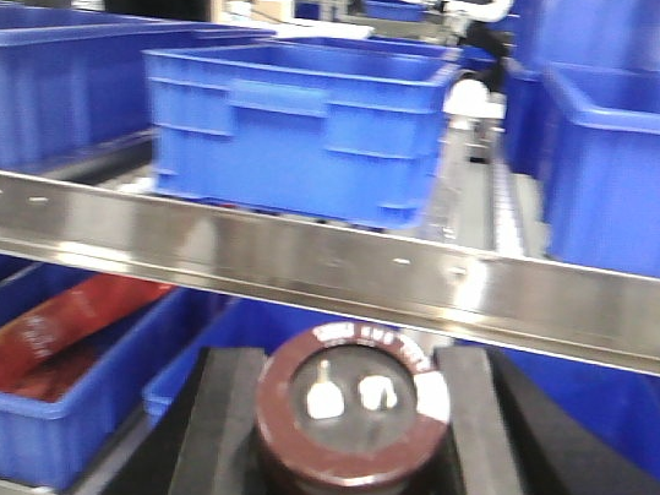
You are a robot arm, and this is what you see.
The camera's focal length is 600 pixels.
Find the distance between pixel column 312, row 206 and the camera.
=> 66.9 cm.
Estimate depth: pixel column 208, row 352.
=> 10.7 cm.
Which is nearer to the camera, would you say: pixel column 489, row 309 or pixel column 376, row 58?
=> Pixel column 489, row 309.
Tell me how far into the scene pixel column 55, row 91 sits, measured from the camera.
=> 75.1 cm.
